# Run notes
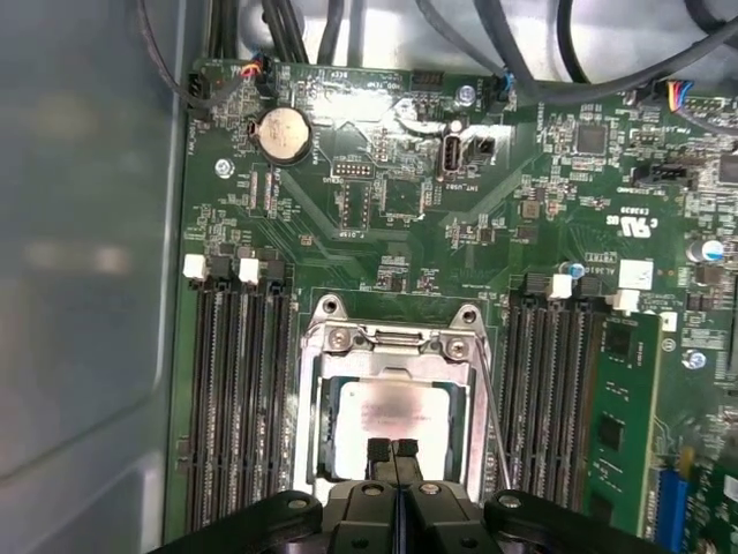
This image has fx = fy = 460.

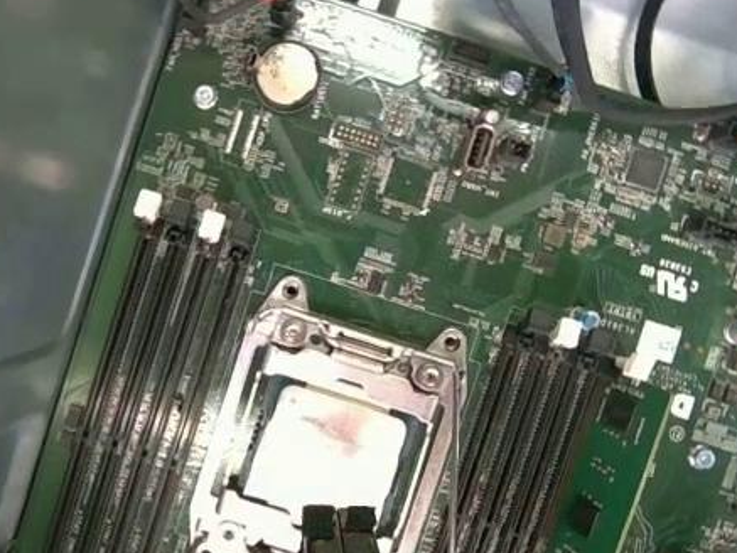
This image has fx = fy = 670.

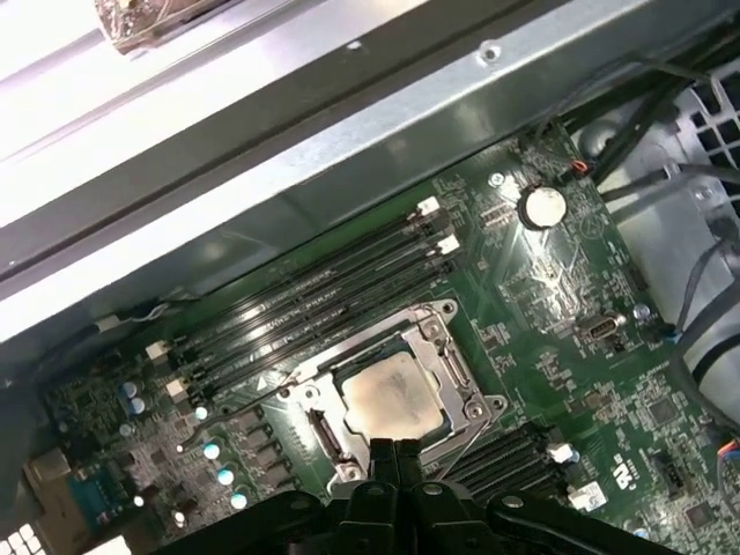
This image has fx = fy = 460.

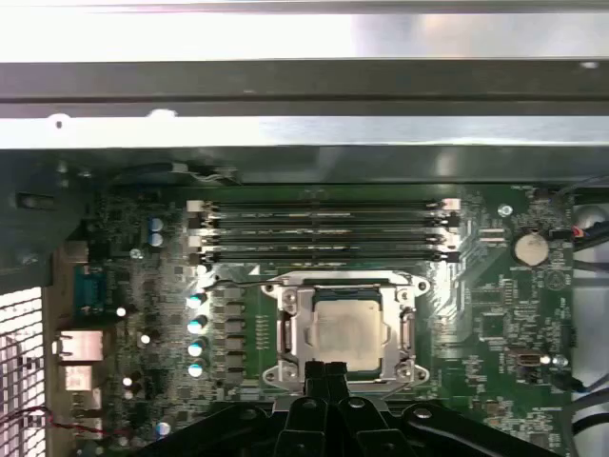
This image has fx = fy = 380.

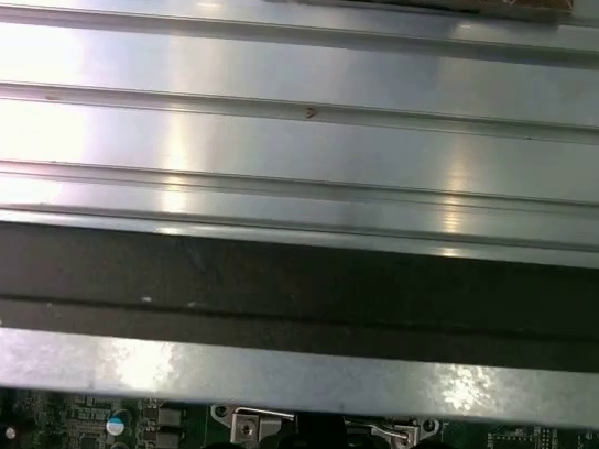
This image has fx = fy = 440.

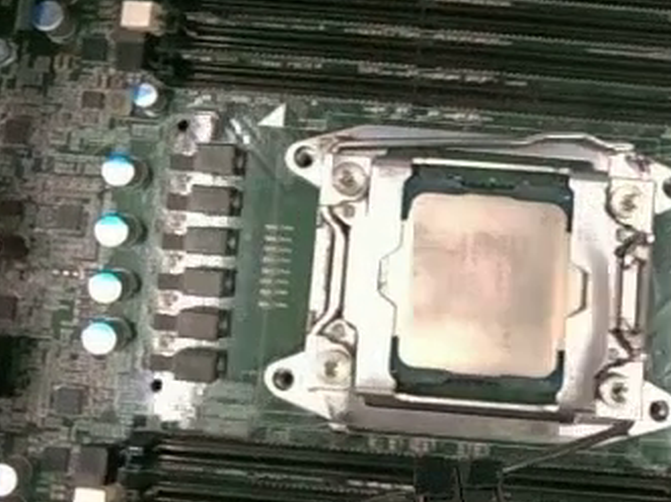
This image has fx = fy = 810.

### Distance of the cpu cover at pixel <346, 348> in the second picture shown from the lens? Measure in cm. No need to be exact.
22

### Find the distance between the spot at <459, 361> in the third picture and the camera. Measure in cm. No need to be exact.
23

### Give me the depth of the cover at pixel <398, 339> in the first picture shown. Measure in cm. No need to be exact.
18

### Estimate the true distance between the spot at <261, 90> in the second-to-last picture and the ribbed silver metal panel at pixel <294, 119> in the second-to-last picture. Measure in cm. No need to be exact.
2

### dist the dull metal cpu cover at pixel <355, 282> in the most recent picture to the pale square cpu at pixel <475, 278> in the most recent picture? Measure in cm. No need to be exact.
3

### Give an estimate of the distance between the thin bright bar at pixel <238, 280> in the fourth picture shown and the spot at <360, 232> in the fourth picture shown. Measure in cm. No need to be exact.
8

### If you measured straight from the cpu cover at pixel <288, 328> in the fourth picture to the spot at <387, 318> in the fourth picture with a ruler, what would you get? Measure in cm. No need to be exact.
6

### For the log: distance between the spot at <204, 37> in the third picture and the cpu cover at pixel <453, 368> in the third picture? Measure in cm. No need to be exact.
23

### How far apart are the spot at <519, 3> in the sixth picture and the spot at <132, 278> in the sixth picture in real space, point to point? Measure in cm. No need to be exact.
12

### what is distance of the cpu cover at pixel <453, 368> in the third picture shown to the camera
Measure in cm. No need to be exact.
23

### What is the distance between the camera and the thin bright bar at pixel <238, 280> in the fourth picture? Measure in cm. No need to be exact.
23

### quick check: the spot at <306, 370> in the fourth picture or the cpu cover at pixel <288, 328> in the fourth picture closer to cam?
spot at <306, 370> in the fourth picture

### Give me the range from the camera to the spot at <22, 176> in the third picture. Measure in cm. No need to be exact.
26

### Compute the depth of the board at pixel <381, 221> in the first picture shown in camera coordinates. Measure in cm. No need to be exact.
18

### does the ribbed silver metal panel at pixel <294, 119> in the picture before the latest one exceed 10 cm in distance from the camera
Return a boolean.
true

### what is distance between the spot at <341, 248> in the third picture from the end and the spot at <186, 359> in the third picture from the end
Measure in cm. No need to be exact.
12

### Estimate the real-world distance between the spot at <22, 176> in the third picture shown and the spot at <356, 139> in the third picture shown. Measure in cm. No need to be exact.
26

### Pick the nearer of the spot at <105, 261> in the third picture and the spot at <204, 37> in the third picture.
spot at <105, 261> in the third picture

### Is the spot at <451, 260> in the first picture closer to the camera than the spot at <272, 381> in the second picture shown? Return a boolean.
true

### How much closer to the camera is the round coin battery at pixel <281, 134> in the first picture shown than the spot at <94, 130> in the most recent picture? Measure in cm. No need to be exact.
3

